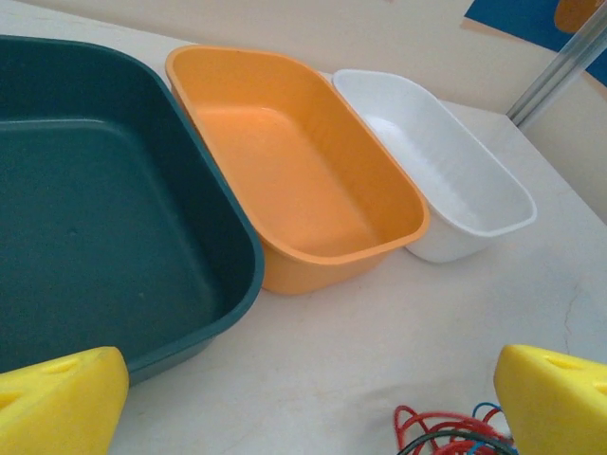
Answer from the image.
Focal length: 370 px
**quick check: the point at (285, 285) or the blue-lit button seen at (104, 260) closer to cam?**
Not found.

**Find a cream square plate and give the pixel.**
Not in view.

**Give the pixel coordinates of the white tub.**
(446, 180)

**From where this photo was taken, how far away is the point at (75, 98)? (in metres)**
0.289 m.

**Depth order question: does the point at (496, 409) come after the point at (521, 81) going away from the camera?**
No.

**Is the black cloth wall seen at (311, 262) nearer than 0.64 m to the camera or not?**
Not in the image.

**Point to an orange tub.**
(285, 171)

